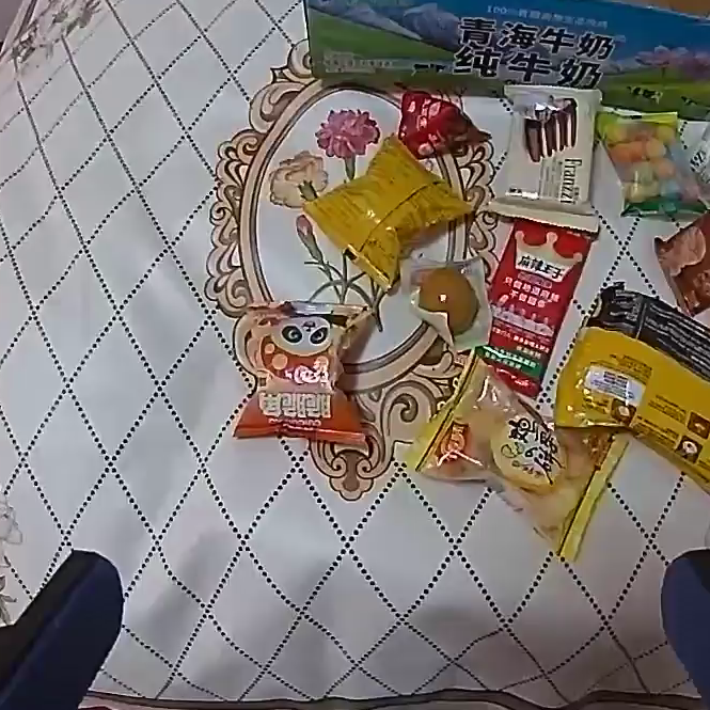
Would you mind estimating how wide the red packet at column 536, row 275 is? Say it as you would aloud.
Two inches.
Need depth of the brown egg from the camera. Say it as you would aloud.
Fifteen inches.
Range to the yellow packet at column 382, row 207? Say it as you would aloud.
Fifteen inches.
